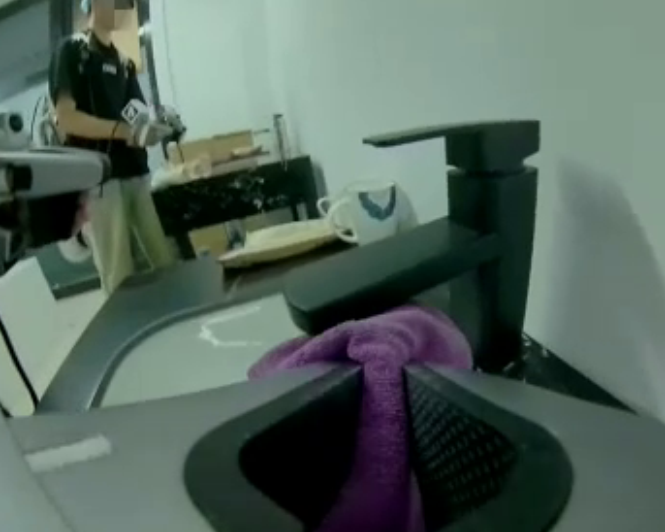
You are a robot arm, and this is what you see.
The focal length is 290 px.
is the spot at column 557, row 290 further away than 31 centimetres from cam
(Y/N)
N.
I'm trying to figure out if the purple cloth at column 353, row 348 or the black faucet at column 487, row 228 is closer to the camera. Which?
The purple cloth.
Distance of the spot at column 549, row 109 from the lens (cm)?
About 13.8 centimetres.
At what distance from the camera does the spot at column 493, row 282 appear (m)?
About 0.157 metres.
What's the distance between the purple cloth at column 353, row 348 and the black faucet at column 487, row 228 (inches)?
About 3.8 inches.
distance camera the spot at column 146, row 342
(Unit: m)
About 0.338 metres.
